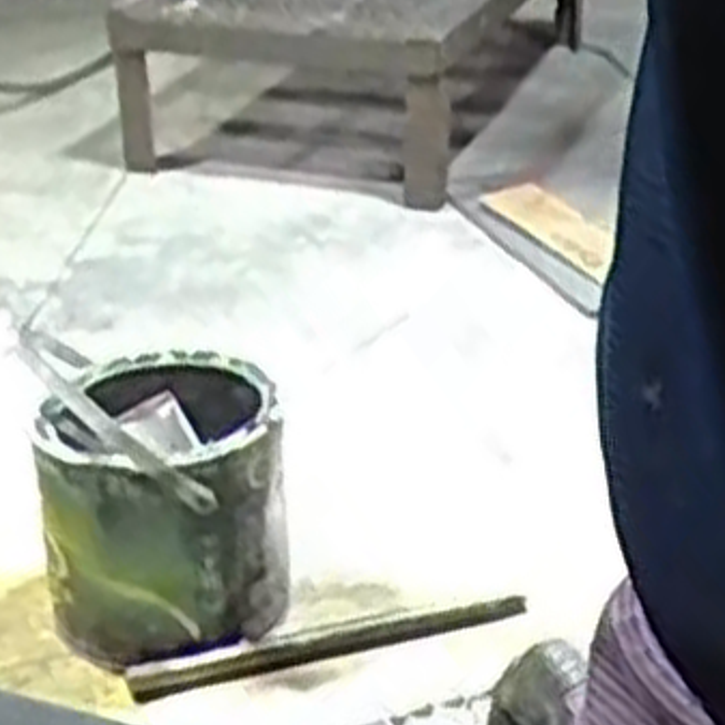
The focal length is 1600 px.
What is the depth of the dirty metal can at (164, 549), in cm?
104.0
